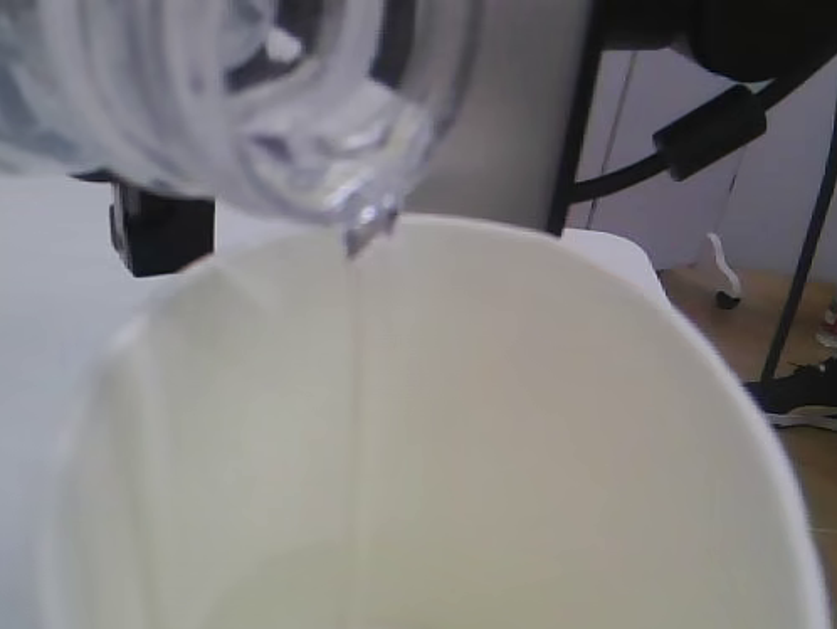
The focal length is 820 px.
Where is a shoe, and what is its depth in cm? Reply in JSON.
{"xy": [817, 396], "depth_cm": 184.7}
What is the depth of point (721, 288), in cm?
225.8
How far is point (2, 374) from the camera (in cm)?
36.5
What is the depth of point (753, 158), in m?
2.13
